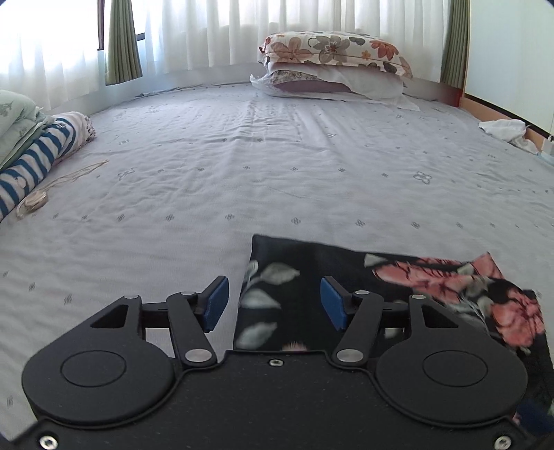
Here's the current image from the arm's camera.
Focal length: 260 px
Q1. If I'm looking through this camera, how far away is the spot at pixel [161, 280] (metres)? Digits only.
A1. 0.248

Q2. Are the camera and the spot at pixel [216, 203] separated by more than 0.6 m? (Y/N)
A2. N

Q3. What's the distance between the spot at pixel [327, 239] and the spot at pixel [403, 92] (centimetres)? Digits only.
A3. 167.8

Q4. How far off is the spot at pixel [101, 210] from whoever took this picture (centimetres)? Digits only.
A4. 35.1

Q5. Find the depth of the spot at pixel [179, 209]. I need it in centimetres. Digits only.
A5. 35.2

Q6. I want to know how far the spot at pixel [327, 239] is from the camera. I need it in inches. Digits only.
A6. 11.9

